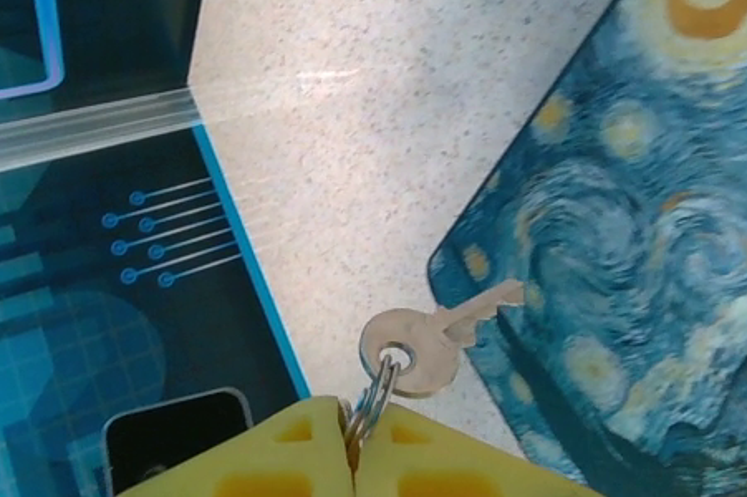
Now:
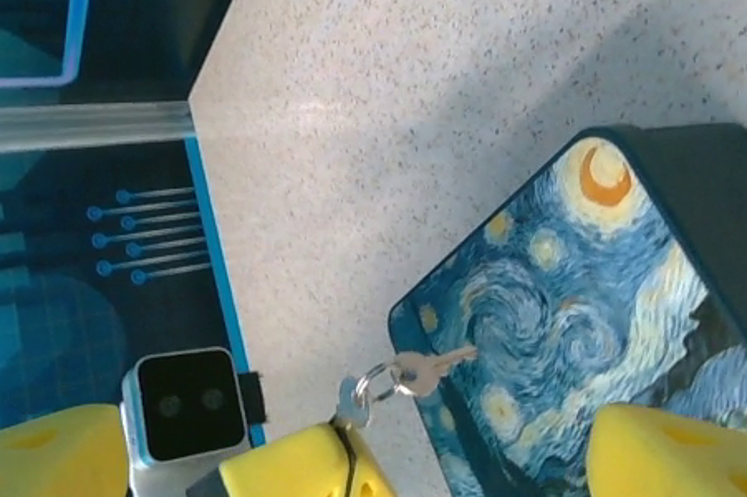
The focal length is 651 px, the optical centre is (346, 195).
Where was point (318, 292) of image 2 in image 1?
[352, 262]
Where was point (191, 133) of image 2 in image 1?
[197, 120]
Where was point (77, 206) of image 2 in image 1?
[90, 215]
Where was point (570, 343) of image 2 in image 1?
[685, 259]
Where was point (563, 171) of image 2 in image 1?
[639, 6]
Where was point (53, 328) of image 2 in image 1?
[85, 347]
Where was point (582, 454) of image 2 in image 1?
[727, 417]
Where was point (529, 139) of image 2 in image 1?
[570, 19]
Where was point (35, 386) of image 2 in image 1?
[76, 410]
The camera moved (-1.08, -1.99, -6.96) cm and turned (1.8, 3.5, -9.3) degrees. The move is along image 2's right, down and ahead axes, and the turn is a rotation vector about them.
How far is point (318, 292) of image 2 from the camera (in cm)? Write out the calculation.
Same point in image 1: (352, 262)
Lens distortion: small
With the camera's turn undone = (352, 262) rotated by (-1.8, -3.5, 9.3) degrees = (300, 280)
Parallax in x = 300 - 318 = -18 px
Pixels from centre = 300 - 346 = -46 px
Depth = (focal length * move right - pixels from centre * move ahead) / parallax = (651 * (-1.08) - (-46) * (-6.96)) / (-18) = (-703.08 - 320.16) / (-18) = -1023.24 / (-18) = 56.8 cm
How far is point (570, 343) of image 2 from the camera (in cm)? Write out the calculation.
Same point in image 1: (685, 259)
Lens distortion: small
With the camera's turn undone = (685, 259) rotated by (-1.8, -3.5, 9.3) degrees = (622, 327)
Parallax in x = 622 - 570 = 52 px
Pixels from centre = 622 - 346 = 276 px
Depth = (focal length * move right - pixels from centre * move ahead) / parallax = (651 * (-1.08) - 276 * (-6.96)) / 52 = (-703.08 - (-1920.96)) / 52 = 1217.88 / 52 = 23.4 cm
